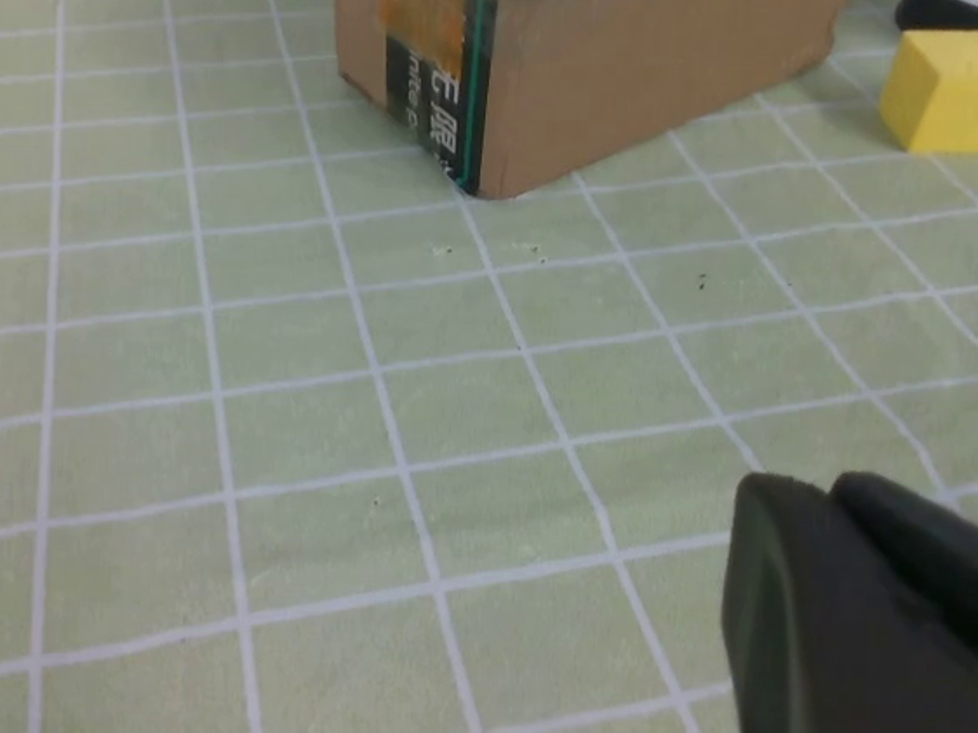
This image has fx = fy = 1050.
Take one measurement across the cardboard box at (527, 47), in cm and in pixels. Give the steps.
Actual span ≈ 21.2 cm
Edges: (338, 47), (829, 47)
Span in pixels = 829 − 338 = 491 px
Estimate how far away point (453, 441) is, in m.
0.300
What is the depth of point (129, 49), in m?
0.463
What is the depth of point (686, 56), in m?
0.401
